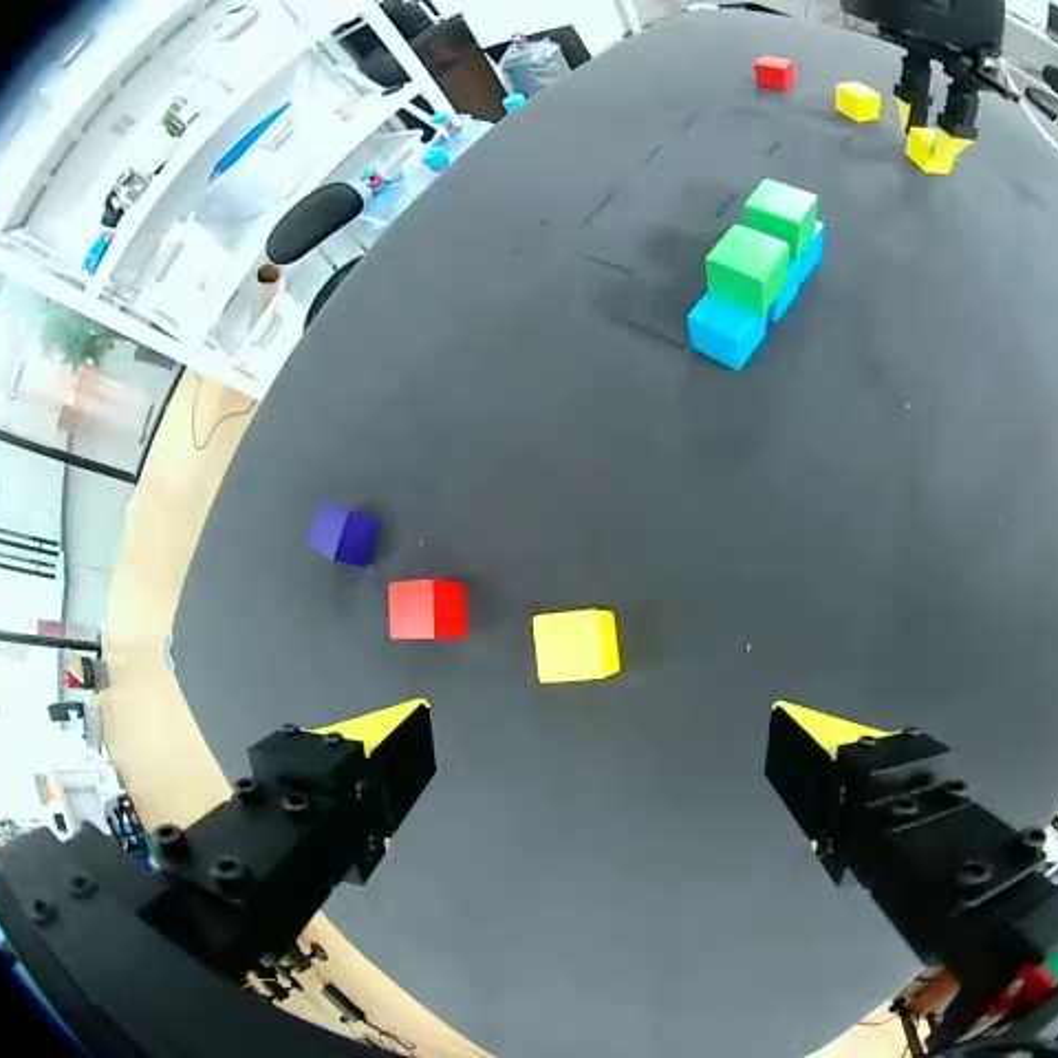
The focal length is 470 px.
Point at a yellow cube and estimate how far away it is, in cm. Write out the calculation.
Pixel: (578, 644)
Opposite edges: (573, 611), (580, 682)
Size in pixels = sqrt((580 - 573)^2 + (682 - 611)^2) = 71 px
True size ≈ 3.0 cm
Distance = focal length * true size / size in pixels = 470 * 3.0 / 71 = 19.9 cm
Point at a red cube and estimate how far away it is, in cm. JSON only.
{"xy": [430, 609], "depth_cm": 21.6}
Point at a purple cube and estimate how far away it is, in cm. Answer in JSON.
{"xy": [340, 534], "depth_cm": 24.2}
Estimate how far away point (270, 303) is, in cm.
102.0
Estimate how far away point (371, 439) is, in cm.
28.5
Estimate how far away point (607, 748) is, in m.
0.211
